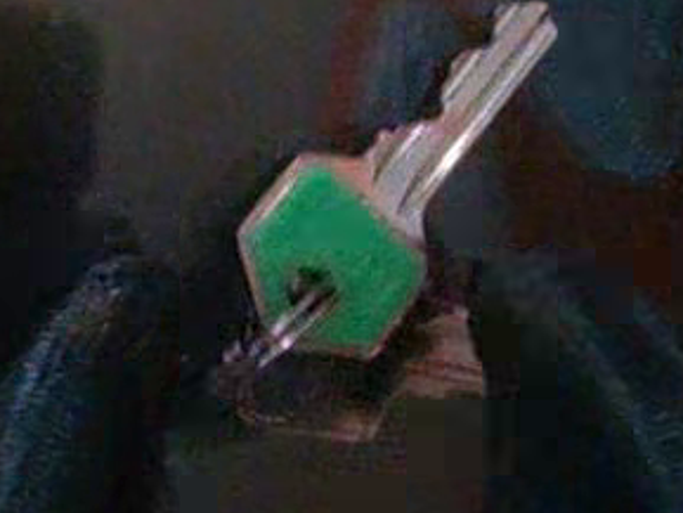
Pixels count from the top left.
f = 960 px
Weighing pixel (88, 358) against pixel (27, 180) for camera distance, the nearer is pixel (88, 358).
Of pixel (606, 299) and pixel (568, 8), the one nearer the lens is pixel (606, 299).
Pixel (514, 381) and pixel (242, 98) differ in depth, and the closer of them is pixel (514, 381).
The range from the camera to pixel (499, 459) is 9.6 cm.
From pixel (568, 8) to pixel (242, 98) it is 4.8 cm.
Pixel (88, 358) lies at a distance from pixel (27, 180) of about 4.9 cm.
